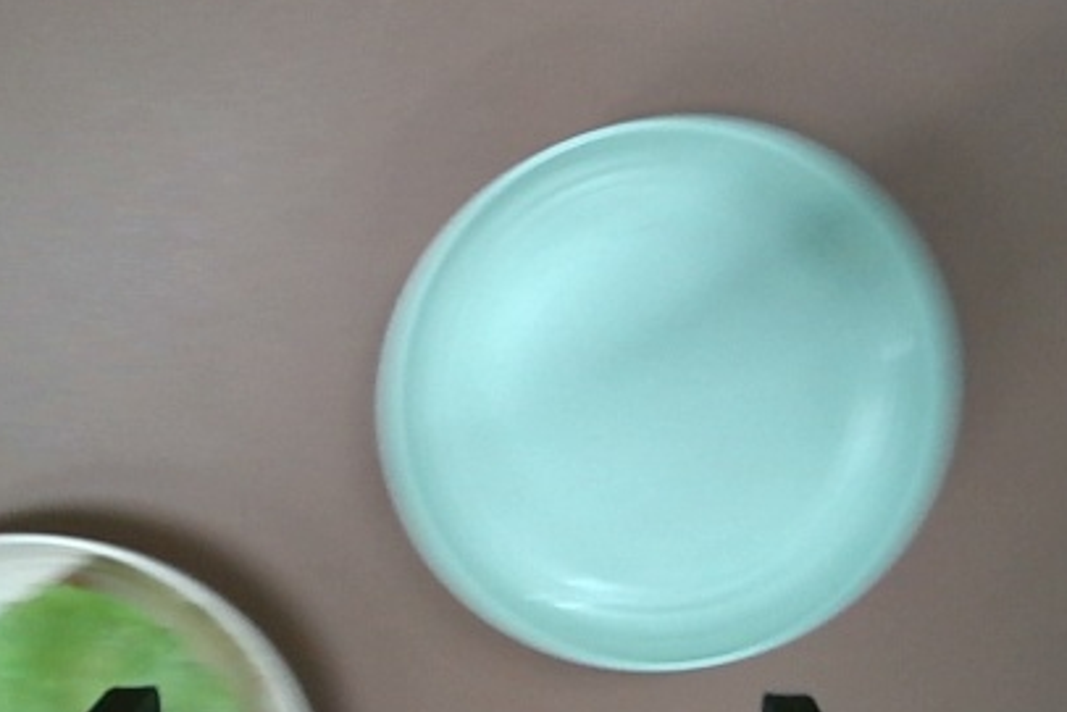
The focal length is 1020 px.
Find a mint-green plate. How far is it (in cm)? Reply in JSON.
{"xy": [671, 387], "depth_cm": 37.6}
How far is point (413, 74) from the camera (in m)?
0.36
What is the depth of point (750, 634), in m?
0.38
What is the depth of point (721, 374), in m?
0.38
